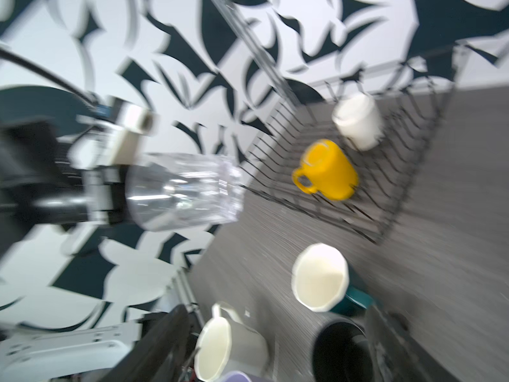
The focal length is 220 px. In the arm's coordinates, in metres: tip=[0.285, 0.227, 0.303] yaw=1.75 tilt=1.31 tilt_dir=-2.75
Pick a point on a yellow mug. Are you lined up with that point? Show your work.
Yellow mug: at (326, 167)
Going straight down, the gripper lands at: (428, 380)
Offset right in the image ≈ -0.027 m
Offset up in the image ≈ 0.272 m
Image right, in the arm's axes = (cos(yaw), sin(yaw)) = (cos(1.75), sin(1.75)) = (-0.178, 0.984)
Image up, in the arm's axes = (-sin(yaw), cos(yaw)) = (-0.984, -0.178)
Move = offset right × image right + offset up × image up = -0.027 × (-0.178, 0.984) + 0.272 × (-0.984, -0.178) = (-0.263, -0.075) m
New position = tip + move = (0.285, 0.227) + (-0.263, -0.075) = (0.022, 0.152) m
Length of the move = √((-0.263)² + (-0.075)²) = 0.273 m
Lined up (within 0.02 m)? 0.273 ≥ 0.02, so no
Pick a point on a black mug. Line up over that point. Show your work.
Black mug: at (341, 354)
Going straight down, the gripper lands at: (428, 380)
Offset right in the image ≈ -0.095 m
Offset up in the image ≈ 0.028 m
Image right, in the arm's axes = (cos(yaw), sin(yaw)) = (cos(1.75), sin(1.75)) = (-0.178, 0.984)
Image up, in the arm's axes = (-sin(yaw), cos(yaw)) = (-0.984, -0.178)
Move = offset right × image right + offset up × image up = -0.095 × (-0.178, 0.984) + 0.028 × (-0.984, -0.178) = (-0.011, -0.098) m
New position = tip + move = (0.285, 0.227) + (-0.011, -0.098) = (0.274, 0.129) m
Length of the move = √((-0.011)² + (-0.098)²) = 0.099 m
Lined up before moving (within 0.02 m)? 0.099 ≥ 0.02, so no
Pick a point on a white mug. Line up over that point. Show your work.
White mug: at (356, 116)
Going straight down, the gripper lands at: (428, 380)
Offset right in the image ≈ 0.052 m (measured in the arm's xy plane; from this camera angle, the point appears left of the landing spot)
Offset up in the image ≈ 0.366 m
Image right, in the arm's axes = (cos(yaw), sin(yaw)) = (cos(1.75), sin(1.75)) = (-0.178, 0.984)
Image up, in the arm's axes = (-sin(yaw), cos(yaw)) = (-0.984, -0.178)
Move = offset right × image right + offset up × image up = 0.052 × (-0.178, 0.984) + 0.366 × (-0.984, -0.178) = (-0.369, -0.014) m
New position = tip + move = (0.285, 0.227) + (-0.369, -0.014) = (-0.084, 0.213) m
Length of the move = √((-0.369)² + (-0.014)²) = 0.369 m
Lined up before moving (within 0.02 m)? 0.369 ≥ 0.02, so no
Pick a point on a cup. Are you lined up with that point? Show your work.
Cup: at (328, 286)
Going straight down, the gripper lands at: (428, 380)
Offset right in the image ≈ -0.079 m
Offset up in the image ≈ 0.100 m
Image right, in the arm's axes = (cos(yaw), sin(yaw)) = (cos(1.75), sin(1.75)) = (-0.178, 0.984)
Image up, in the arm's axes = (-sin(yaw), cos(yaw)) = (-0.984, -0.178)
Move = offset right × image right + offset up × image up = -0.079 × (-0.178, 0.984) + 0.100 × (-0.984, -0.178) = (-0.084, -0.096) m
New position = tip + move = (0.285, 0.227) + (-0.084, -0.096) = (0.201, 0.131) m
Length of the move = √((-0.084)² + (-0.096)²) = 0.128 m
Lined up (within 0.02 m)? 0.128 ≥ 0.02, so no
